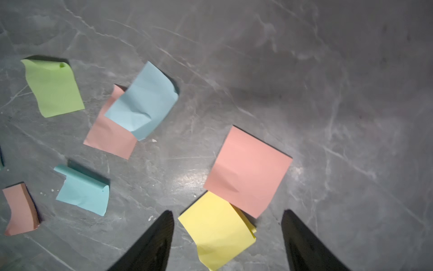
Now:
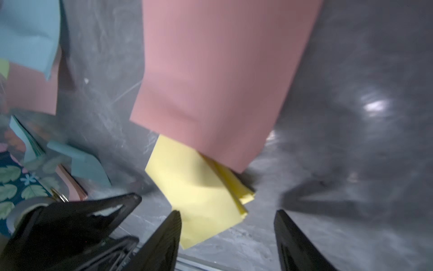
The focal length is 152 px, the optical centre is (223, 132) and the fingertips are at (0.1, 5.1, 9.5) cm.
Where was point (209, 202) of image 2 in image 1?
[232, 235]
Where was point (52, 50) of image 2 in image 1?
[148, 123]
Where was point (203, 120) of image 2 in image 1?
[241, 192]
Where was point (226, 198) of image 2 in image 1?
[246, 230]
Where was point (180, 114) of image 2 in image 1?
[230, 187]
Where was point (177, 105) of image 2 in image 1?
[229, 183]
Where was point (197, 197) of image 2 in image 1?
[222, 233]
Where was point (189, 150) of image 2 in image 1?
[228, 204]
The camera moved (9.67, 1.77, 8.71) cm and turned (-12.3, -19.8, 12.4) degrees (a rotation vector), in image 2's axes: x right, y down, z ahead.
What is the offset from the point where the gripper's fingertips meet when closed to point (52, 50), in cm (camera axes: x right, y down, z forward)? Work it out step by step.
Match in image 1: (148, 123)
Lens distortion: small
Without the rotation = (148, 123) rotated by (12.3, 19.8, -12.4) degrees = (201, 102)
Shift in x = 201 − 52 = 149 px
Pixels from centre = 201 − 223 = -22 px
Depth = (focal length × move right − pixels from centre × move ahead) / shift = (152 × 9.67 − (-22) × 8.71) / 149 = (1469.84 − (-191.62)) / 149 = 1661.46 / 149 = 11.2 cm
Right of the camera ≈ -12.7 cm
Down from the camera ≈ -5.7 cm
Offset = (right, down, depth) − fingertips = (-12.7, -5.7, 11.2) − (0.1, 5.1, 9.5) = (-12.8, -10.8, 1.7) cm
Between the fingers? no
